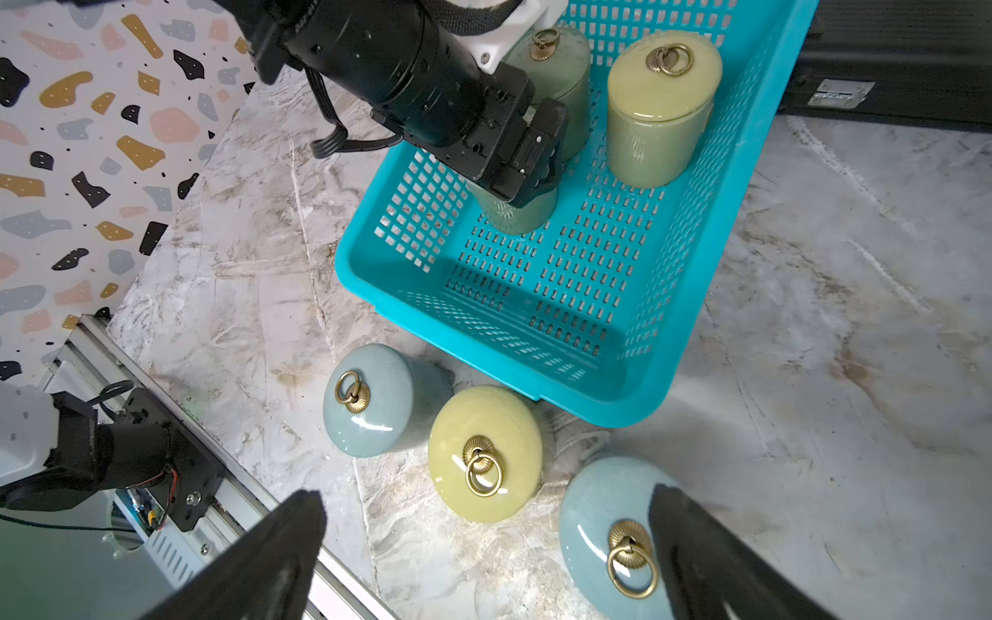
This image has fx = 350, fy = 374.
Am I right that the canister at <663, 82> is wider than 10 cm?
no
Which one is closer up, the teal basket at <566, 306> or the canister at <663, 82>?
the canister
